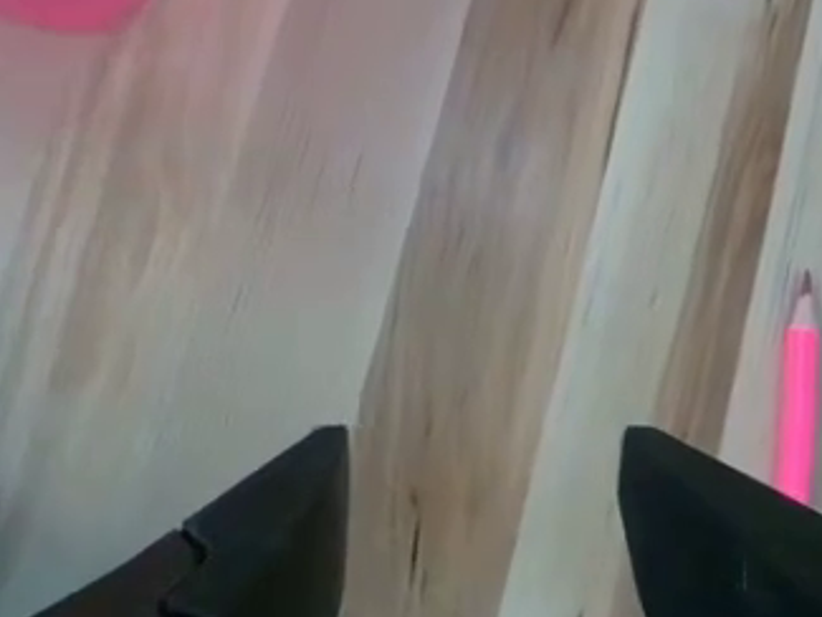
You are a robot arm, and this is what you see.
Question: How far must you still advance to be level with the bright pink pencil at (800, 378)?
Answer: 9.2 cm

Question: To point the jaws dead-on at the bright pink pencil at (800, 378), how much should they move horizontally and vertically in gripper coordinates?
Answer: right: 8.4 cm / down: 2.7 cm

